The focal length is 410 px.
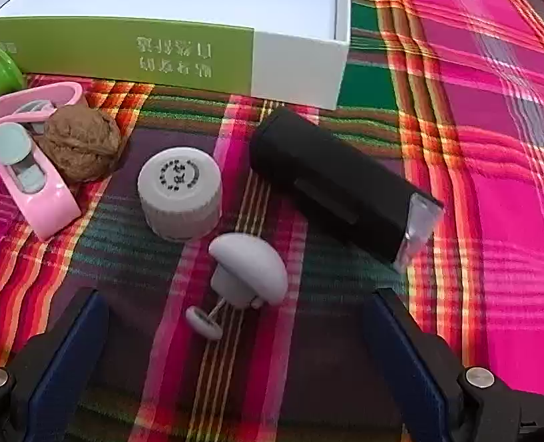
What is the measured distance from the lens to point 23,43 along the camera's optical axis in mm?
161

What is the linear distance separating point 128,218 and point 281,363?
0.233 ft

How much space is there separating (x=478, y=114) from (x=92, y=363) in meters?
0.20

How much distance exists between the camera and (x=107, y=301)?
0.12m

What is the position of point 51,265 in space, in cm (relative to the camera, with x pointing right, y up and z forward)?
(-7.3, -1.6, 12.3)

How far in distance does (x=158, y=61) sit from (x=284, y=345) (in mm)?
128

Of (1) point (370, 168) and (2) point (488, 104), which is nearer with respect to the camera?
(1) point (370, 168)

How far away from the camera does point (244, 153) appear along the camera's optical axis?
0.16m

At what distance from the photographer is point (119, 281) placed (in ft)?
0.41

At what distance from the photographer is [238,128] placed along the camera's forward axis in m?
0.16

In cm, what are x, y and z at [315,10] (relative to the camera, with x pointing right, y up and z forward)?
(2.9, 12.5, 22.3)

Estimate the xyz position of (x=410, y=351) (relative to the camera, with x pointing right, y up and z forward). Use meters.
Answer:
(0.032, -0.030, 0.087)

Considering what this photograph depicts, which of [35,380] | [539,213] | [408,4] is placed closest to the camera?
[35,380]

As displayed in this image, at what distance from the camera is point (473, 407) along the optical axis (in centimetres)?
6.9

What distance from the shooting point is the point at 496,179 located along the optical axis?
0.16m

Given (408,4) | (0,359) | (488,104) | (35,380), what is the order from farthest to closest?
(408,4)
(488,104)
(0,359)
(35,380)

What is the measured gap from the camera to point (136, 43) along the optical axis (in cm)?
15.7

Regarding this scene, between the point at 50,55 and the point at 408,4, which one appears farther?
the point at 408,4

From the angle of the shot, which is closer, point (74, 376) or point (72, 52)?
point (74, 376)

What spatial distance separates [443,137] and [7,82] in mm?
198

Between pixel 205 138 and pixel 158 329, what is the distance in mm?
79

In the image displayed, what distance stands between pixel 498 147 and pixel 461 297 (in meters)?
0.08

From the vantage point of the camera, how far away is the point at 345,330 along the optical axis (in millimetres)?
121
